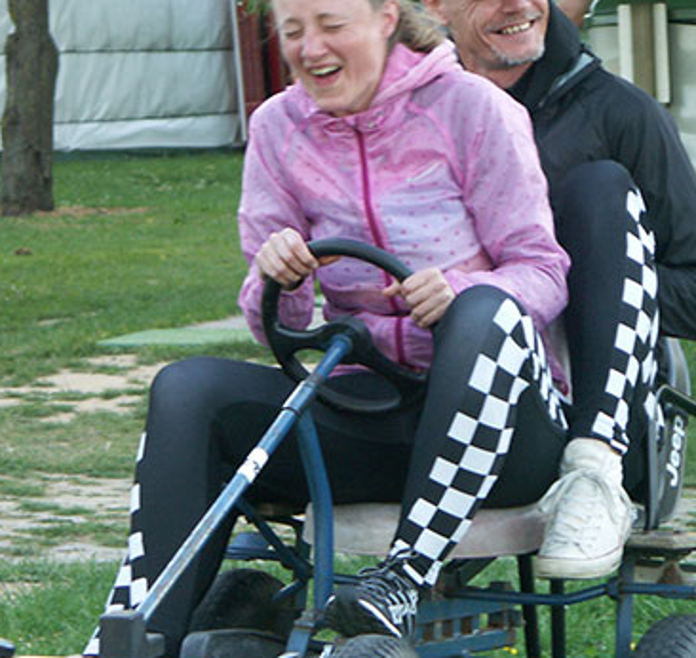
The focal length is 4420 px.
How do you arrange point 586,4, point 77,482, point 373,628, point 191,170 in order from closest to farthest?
point 373,628 → point 77,482 → point 586,4 → point 191,170

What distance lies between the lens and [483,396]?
6884 mm

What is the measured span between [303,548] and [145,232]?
28790 millimetres

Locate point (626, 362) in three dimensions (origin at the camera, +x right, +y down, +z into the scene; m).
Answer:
(0.47, 0.06, 7.46)

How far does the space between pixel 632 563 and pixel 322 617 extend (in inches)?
40.2

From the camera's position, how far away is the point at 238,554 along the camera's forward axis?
7.85 meters

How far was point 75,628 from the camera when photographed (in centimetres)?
1012

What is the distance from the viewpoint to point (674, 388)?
8.16 meters

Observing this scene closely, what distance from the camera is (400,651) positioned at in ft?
21.2

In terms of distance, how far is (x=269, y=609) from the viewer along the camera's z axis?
786 cm

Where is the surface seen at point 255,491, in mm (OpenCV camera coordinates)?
(-158, 279, 7585)

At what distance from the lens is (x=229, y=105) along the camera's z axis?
58.6 m

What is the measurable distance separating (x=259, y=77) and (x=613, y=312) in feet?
168

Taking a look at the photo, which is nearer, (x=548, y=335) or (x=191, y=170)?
(x=548, y=335)

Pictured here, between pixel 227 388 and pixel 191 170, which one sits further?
pixel 191 170

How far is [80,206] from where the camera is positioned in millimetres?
42313

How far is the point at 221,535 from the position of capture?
282 inches

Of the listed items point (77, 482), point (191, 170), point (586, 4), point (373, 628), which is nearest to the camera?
point (373, 628)

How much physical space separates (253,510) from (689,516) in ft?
20.0

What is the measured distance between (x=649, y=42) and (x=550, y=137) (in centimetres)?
1327

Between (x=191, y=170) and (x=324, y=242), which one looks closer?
(x=324, y=242)

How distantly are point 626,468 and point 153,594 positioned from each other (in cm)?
143

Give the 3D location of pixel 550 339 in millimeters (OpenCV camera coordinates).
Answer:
(356, 18, 7778)
